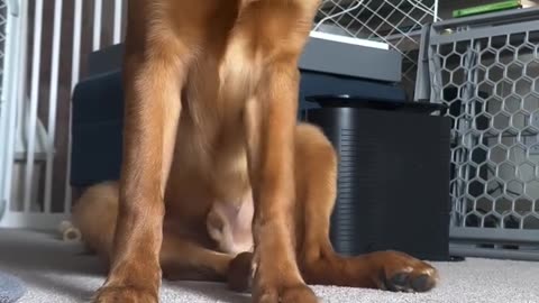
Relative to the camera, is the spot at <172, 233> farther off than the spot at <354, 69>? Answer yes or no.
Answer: no
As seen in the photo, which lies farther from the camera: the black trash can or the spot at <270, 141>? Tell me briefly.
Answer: The black trash can is more distant.
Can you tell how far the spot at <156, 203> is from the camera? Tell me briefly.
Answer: About 1.71 metres from the camera.
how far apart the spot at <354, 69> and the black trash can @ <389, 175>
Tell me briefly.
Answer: Straight line: 0.38 metres.
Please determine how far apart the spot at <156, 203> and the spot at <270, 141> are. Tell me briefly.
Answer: I'd say 0.21 metres.
